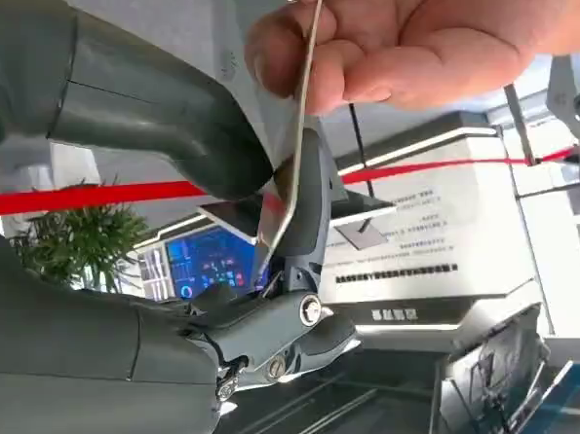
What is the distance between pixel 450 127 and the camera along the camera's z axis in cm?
443.6

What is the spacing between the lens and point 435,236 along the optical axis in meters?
4.705

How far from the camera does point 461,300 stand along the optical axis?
465.9 cm

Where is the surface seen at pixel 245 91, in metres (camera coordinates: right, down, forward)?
(-0.126, -0.345, 1.158)

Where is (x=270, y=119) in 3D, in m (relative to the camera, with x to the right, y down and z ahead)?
(-0.054, -0.260, 1.121)

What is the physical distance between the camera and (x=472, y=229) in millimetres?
4510

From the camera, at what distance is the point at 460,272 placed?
4621 millimetres

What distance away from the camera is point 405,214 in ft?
15.872

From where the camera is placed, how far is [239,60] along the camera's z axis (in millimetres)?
1158

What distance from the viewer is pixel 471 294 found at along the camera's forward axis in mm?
4599

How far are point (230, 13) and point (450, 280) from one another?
13.815 feet

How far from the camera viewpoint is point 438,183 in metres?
4.609

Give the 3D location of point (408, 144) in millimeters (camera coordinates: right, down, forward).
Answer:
(1275, -785, 4652)
